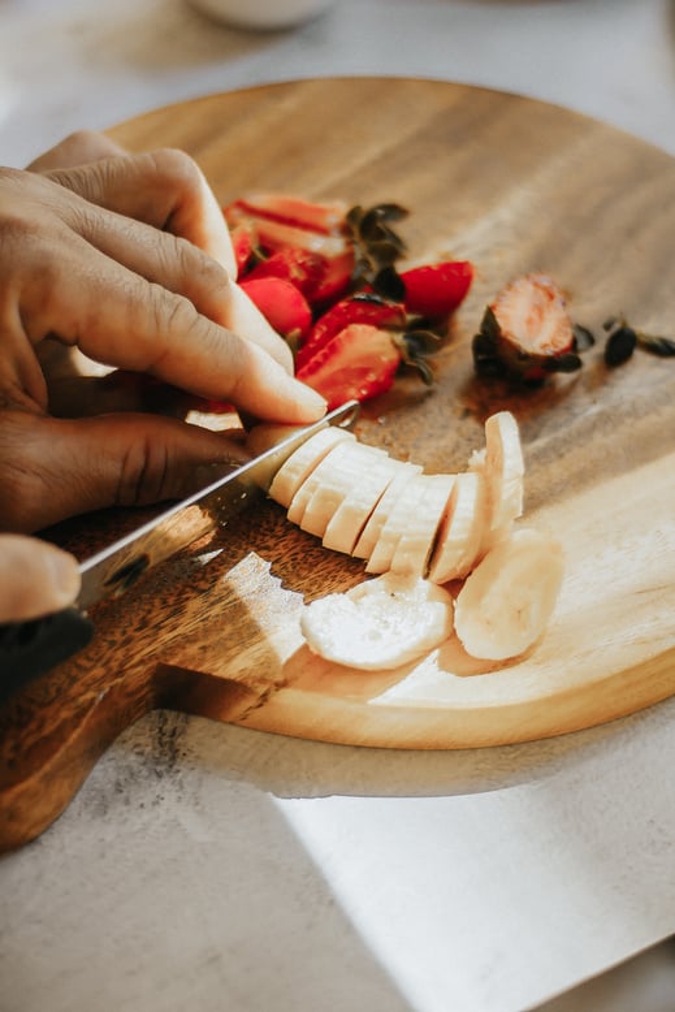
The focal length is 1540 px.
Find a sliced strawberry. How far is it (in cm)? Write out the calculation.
Location: (295, 211)
Edge pixels: (234, 202), (345, 219)
Span in the image = sqrt((345 - 234)**2 + (219 - 202)**2) = 112 px
Physical span ~ 3.1 cm
Distance = focal length * physical span / span in the image = 1540 * 3.1 / 112 = 42.6 cm
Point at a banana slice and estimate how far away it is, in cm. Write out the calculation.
Location: (379, 622)
Edge pixels: (303, 634), (451, 610)
Span in the image = sqrt((451 - 303)**2 + (634 - 610)**2) = 150 px
Physical span ~ 3.3 cm
Distance = focal length * physical span / span in the image = 1540 * 3.3 / 150 = 33.9 cm
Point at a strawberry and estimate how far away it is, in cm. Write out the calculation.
Location: (363, 363)
Edge pixels: (298, 379), (428, 346)
Span in the image = sqrt((428 - 298)**2 + (379 - 346)**2) = 134 px
Physical span ~ 3.4 cm
Distance = focal length * physical span / span in the image = 1540 * 3.4 / 134 = 39.1 cm
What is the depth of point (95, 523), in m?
0.357
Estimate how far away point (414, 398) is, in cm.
39.4
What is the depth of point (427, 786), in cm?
33.0
